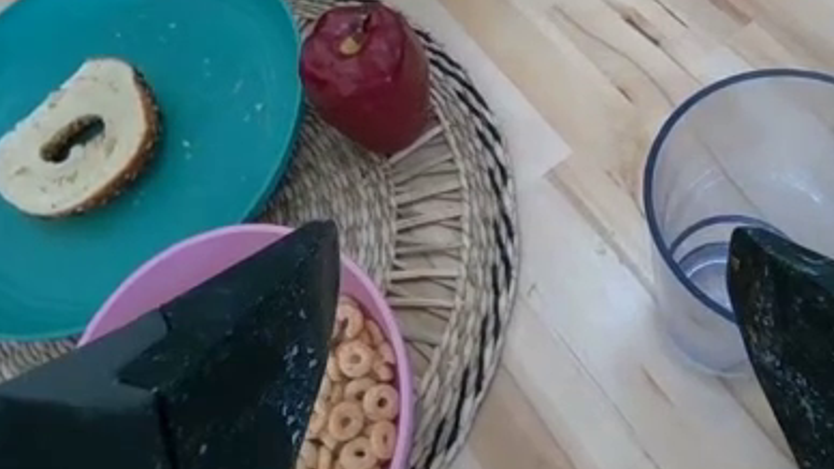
Camera distance of the bagel in metres?
Roughly 0.397 meters.
How wide must the gripper open to fit around the bagel in metres?
Roughly 0.098 meters.
